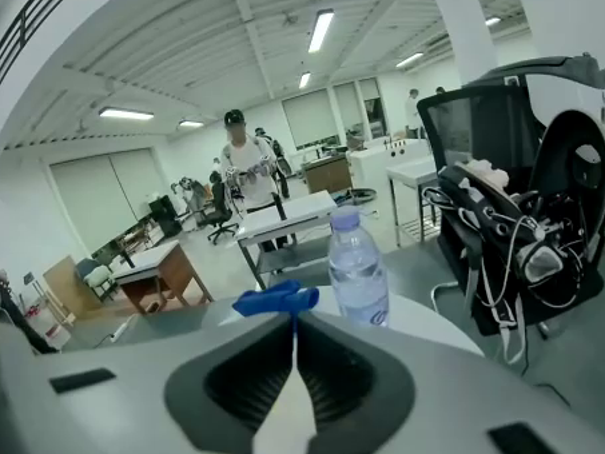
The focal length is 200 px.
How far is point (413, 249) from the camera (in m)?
1.337
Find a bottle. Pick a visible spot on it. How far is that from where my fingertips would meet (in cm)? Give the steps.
Where the fingertips would meet: at (284, 307), depth ≈ 10.7 cm
Bottle: at (357, 270), depth ≈ 20.8 cm
Ahead = object depth − fingertip depth = 20.8 − 10.7 = 10.1 cm
Right of the fingertips ≈ 7.3 cm
Down from the fingertips ≈ 0.9 cm
Straight-line distance = √(ahead² + right² + down²) = √(10.1² + 7.3² + 0.9²) = 12.5 cm
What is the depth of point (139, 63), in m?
1.785
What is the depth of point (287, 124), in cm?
496.1
